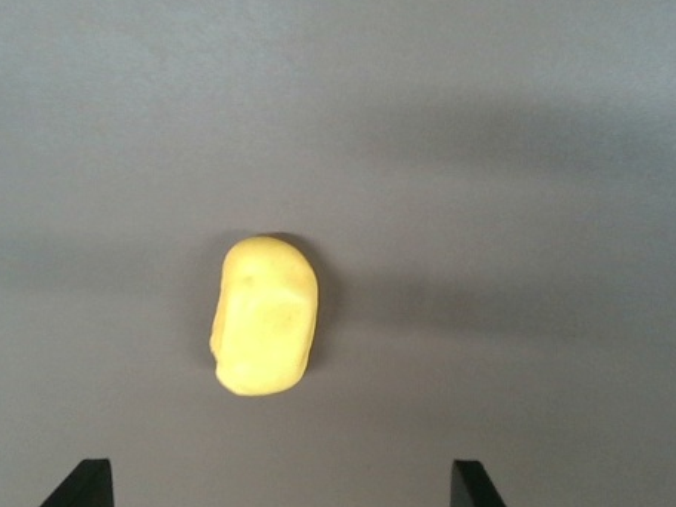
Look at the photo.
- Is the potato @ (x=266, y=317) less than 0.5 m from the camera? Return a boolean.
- True
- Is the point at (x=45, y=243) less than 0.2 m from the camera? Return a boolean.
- False
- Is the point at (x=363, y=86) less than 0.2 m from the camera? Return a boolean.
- False
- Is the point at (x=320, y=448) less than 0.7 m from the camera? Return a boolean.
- True
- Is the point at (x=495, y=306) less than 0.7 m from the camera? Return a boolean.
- True
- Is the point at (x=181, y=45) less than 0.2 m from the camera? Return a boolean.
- False
